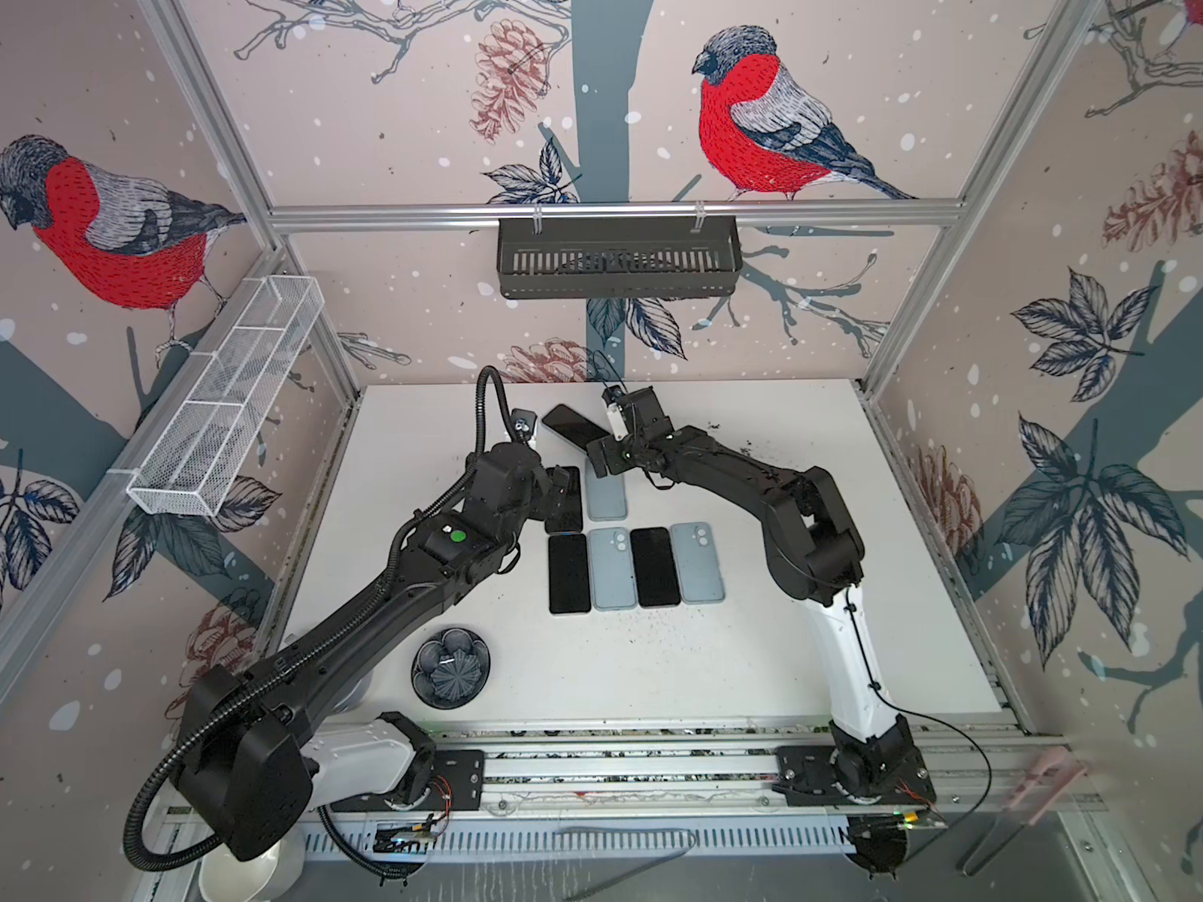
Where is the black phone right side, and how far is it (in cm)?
(652, 554), 96.9 cm
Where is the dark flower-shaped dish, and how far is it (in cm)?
(449, 668), 83.7 cm
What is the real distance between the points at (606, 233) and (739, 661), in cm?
74.6
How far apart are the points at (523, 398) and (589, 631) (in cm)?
57.5
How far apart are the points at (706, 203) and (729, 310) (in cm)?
26.1
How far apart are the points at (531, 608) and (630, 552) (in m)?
0.197
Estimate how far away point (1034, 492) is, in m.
0.813
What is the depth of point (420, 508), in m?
0.598
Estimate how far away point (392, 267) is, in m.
1.067
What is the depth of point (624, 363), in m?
1.260
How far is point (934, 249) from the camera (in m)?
1.023
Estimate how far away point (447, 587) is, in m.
0.531
